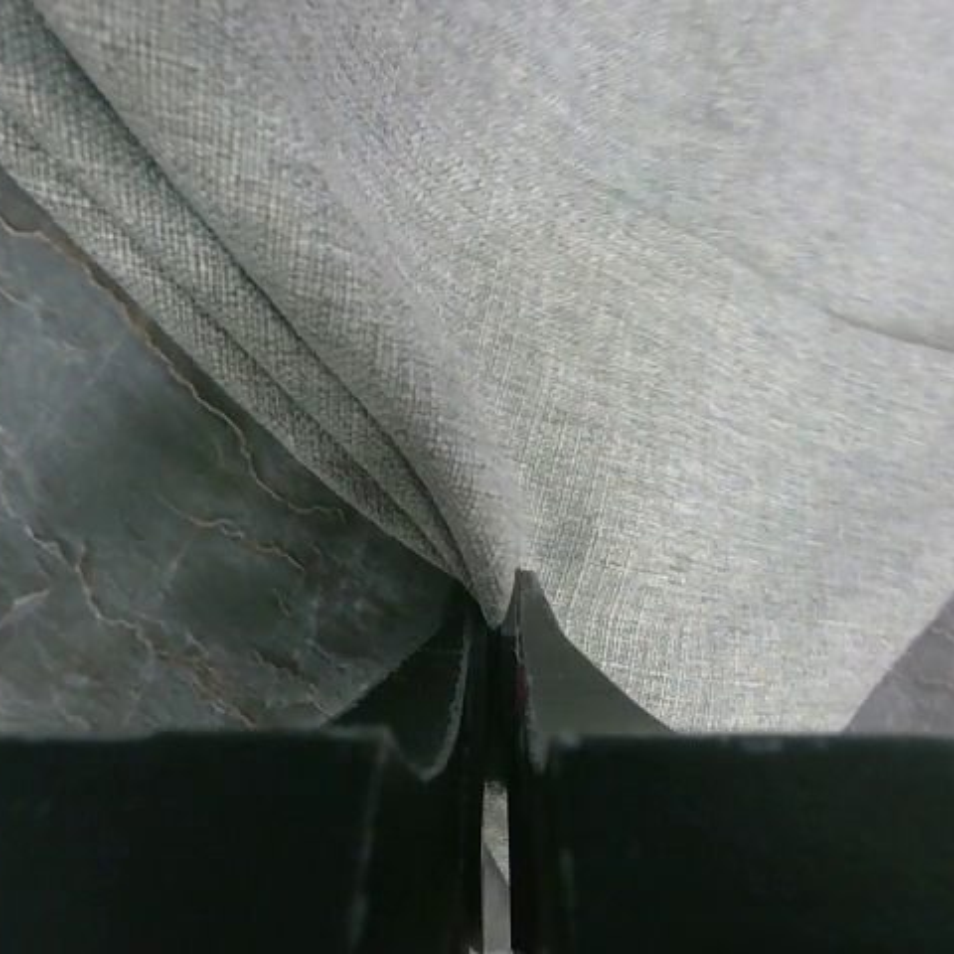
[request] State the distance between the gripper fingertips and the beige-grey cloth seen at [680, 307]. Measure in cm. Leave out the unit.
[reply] 7.4
